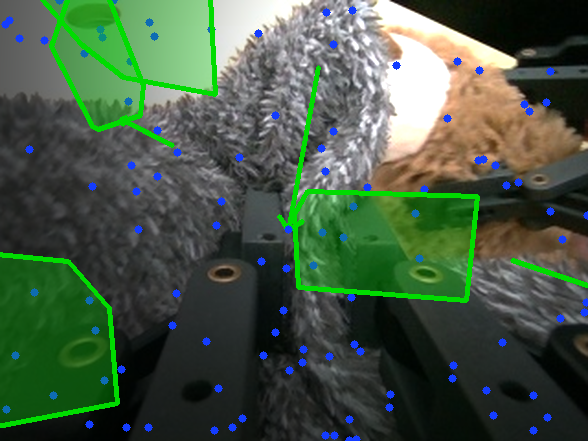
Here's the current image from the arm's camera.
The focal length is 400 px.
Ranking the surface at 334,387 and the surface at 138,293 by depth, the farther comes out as the surface at 138,293.
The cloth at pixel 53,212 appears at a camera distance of 93 mm.
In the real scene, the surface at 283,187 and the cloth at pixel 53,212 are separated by 57 mm, point to point.
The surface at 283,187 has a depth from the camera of 108 mm.
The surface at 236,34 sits 353 mm from the camera.
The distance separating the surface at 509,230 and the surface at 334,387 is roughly 124 mm.
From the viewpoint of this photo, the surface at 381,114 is 99 mm away.
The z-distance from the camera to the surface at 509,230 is 166 mm.
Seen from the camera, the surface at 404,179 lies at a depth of 159 mm.
